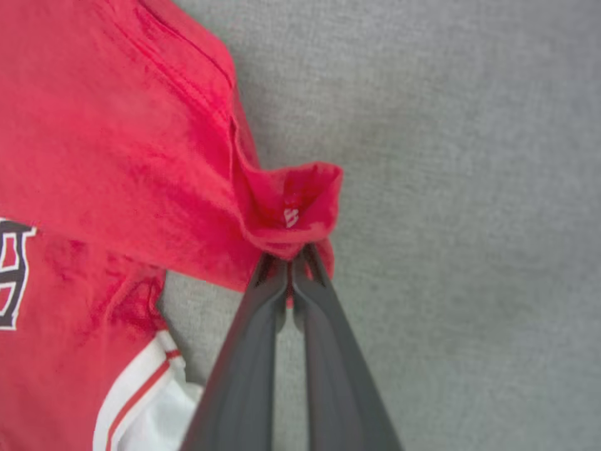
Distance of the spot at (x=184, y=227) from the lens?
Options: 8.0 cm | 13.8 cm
13.8 cm
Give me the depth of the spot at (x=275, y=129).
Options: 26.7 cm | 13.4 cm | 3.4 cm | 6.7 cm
13.4 cm
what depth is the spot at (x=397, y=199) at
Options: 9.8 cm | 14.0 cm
14.0 cm
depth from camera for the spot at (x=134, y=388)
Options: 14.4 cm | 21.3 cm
14.4 cm
